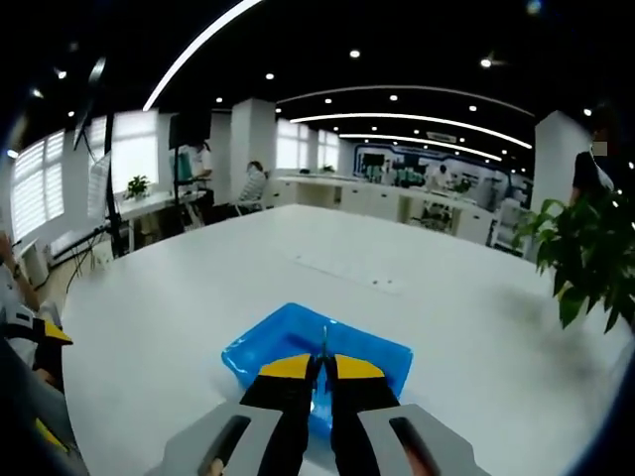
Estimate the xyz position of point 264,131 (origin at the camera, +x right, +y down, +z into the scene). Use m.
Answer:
(-1.102, -2.421, 3.548)

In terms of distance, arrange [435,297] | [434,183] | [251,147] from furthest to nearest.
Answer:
[434,183] → [251,147] → [435,297]

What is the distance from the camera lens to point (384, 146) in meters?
4.752

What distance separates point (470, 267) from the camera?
20.09 inches

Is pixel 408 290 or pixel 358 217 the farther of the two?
pixel 358 217

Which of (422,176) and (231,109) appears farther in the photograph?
(422,176)

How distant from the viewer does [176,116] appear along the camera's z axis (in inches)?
49.59

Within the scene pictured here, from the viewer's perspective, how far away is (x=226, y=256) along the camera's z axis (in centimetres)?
50.3

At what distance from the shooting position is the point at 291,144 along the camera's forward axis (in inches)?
190.08

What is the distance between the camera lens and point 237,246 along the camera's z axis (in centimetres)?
56.7

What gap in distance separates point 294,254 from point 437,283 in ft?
1.176

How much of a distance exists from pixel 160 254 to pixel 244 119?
385.3 cm

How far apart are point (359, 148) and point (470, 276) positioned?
17.936 feet

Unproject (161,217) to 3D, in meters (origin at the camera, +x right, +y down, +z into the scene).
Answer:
(-1.897, -0.430, 1.960)

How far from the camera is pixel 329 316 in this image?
1.066 ft

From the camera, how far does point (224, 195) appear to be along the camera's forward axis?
4.235 meters

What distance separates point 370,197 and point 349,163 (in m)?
3.356

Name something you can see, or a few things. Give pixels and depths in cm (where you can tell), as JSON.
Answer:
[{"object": "tweezers", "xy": [324, 341]}, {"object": "blue container", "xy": [279, 349], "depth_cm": 25.1}, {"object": "plant", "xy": [581, 263]}]
